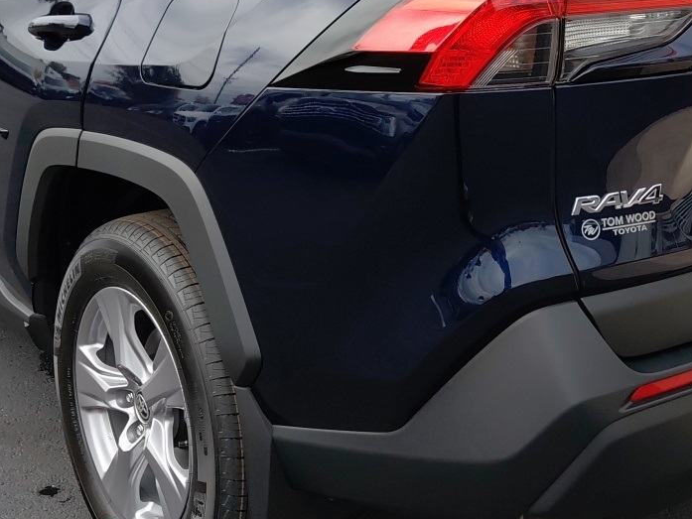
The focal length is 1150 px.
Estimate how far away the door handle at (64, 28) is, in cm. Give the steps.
Opposite edges: (27, 29), (93, 27)
True size ≈ 12.9 cm
Size in the image = √((93 − 27)² + (29 − 27)²) = 66 px
Distance = focal length × true size ÷ size in the image = 1150 × 12.9 ÷ 66 = 224.8 cm
